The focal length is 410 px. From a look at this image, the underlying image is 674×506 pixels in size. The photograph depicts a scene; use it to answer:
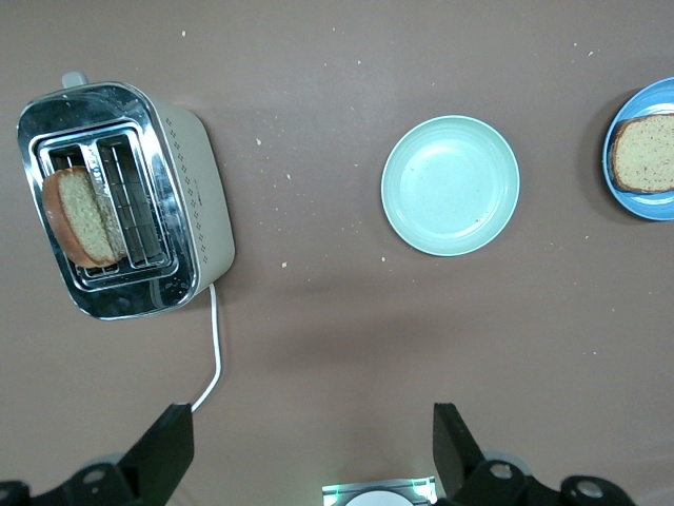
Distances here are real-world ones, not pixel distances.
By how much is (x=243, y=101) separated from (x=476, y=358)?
53.1 centimetres

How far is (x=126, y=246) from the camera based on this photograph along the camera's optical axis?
438 mm

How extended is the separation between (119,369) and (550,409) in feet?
2.337

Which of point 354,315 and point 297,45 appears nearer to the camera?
point 297,45

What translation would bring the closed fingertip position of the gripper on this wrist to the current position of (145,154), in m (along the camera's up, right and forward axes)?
(0.169, -0.191, 0.255)

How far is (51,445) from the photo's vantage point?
689 mm

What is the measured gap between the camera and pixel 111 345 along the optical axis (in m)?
0.653

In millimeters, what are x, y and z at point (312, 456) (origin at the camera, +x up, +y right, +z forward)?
(-339, -48, 691)

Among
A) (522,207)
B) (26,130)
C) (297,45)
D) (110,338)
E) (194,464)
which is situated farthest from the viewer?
(194,464)

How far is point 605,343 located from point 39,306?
903mm

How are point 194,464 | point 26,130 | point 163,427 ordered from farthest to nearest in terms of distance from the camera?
point 194,464, point 26,130, point 163,427

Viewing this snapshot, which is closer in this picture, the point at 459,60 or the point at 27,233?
the point at 459,60

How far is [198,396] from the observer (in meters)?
0.670

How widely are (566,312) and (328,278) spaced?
0.379 metres

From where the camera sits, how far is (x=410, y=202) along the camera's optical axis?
23.69 inches

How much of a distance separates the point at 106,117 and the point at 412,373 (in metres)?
0.545

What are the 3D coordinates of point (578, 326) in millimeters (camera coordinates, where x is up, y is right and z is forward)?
(-109, 379, 644)

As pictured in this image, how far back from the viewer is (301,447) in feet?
2.255

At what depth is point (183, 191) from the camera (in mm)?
441

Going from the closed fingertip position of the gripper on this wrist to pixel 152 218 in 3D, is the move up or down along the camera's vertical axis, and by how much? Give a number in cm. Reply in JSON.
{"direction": "up", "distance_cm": 10.6}

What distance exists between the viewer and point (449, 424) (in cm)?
13.1

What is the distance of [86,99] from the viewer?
0.409 metres

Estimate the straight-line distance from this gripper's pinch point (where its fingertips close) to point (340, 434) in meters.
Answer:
0.569

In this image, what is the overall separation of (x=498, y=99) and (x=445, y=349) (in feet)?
1.260

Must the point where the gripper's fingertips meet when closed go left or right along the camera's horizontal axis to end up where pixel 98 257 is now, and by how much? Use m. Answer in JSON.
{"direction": "left", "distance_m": 0.235}

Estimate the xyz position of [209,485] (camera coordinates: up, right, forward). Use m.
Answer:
(-0.396, -0.228, 0.704)

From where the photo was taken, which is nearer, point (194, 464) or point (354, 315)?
point (354, 315)
